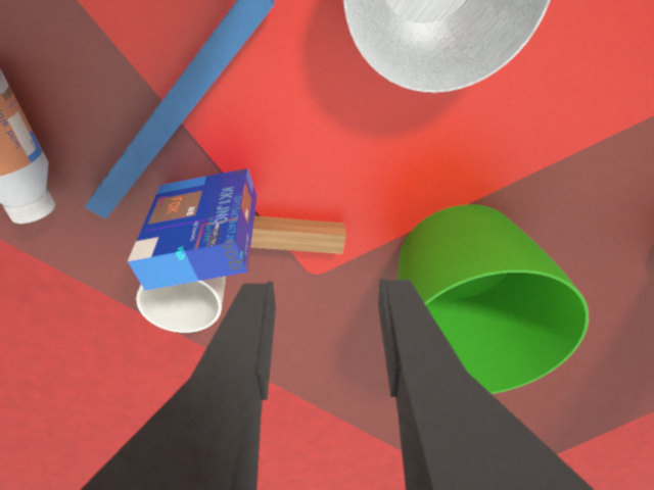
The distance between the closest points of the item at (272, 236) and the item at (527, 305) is 4.7 cm.
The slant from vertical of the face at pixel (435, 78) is 9°.
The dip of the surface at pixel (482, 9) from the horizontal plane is 48°.
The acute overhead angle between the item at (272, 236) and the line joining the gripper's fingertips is 8°.
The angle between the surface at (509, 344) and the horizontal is 82°.
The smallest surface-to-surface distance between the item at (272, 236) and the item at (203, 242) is 1.5 cm.
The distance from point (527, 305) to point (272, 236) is 21.8 cm.
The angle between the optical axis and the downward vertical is 38°.
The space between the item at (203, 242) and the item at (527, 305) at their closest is 11.3 cm.
